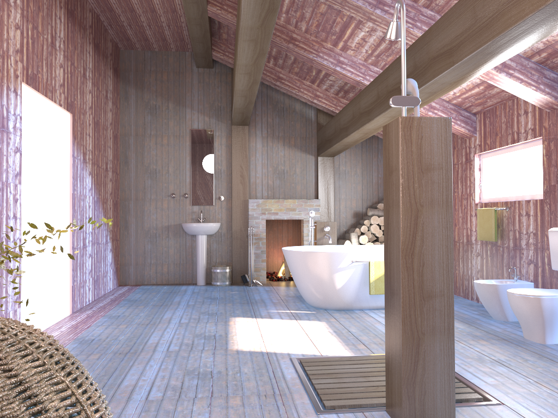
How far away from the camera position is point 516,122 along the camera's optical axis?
489 centimetres

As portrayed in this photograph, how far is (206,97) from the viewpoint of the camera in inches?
299

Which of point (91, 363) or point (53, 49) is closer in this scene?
point (91, 363)

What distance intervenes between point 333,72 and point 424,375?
4.17 m

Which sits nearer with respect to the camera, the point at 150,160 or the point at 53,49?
the point at 53,49

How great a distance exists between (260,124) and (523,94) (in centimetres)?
422

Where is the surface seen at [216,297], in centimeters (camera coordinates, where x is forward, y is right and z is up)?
(611, -79, -113)

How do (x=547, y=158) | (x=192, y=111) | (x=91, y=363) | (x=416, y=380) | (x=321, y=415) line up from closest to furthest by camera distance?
(x=416, y=380) < (x=321, y=415) < (x=91, y=363) < (x=547, y=158) < (x=192, y=111)

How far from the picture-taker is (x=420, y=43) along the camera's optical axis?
3.66 metres

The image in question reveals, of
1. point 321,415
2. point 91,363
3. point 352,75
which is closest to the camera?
point 321,415

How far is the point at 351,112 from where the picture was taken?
18.5ft

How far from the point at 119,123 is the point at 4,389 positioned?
6891mm

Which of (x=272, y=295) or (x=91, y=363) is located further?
(x=272, y=295)

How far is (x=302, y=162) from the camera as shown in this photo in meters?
7.76

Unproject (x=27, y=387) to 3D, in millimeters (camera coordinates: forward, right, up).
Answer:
(1050, -547, -388)

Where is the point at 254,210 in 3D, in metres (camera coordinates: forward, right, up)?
(7.44, -0.38, -0.02)

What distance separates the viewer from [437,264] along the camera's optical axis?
7.46ft

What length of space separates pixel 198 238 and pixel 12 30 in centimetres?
405

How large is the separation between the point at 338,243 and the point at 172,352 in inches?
172

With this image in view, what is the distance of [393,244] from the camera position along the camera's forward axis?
93.0 inches

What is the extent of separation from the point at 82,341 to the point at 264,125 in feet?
15.3

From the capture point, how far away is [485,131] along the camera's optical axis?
18.0 feet

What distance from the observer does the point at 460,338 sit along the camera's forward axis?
13.1ft
